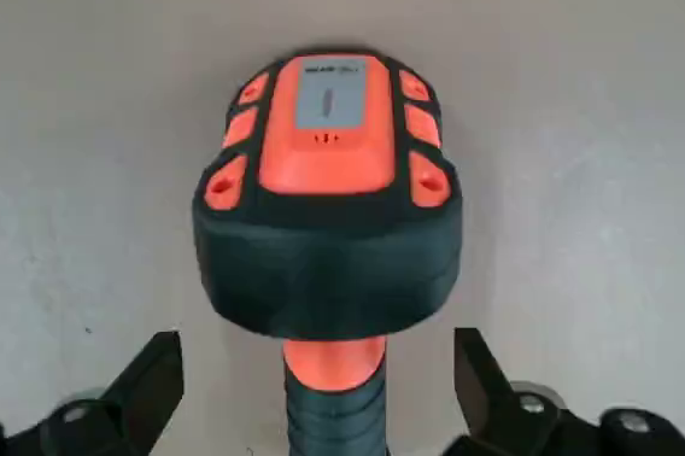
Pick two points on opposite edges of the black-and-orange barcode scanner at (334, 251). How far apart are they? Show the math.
Physical size: about 6.4 cm
Edge pixels: (195, 251), (461, 251)
Size in pixels = 461 - 195 = 266 px
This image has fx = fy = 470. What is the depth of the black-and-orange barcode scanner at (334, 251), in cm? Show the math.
Distance = focal length * physical size / size in pixels = 470 * 6.4 / 266 = 11.3 cm
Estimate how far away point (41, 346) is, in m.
0.208
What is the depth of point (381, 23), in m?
0.172
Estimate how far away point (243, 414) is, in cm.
21.3
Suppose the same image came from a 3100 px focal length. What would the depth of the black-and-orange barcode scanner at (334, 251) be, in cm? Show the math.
Distance = focal length * physical size / size in pixels = 3100 * 6.4 / 266 = 74.6 cm
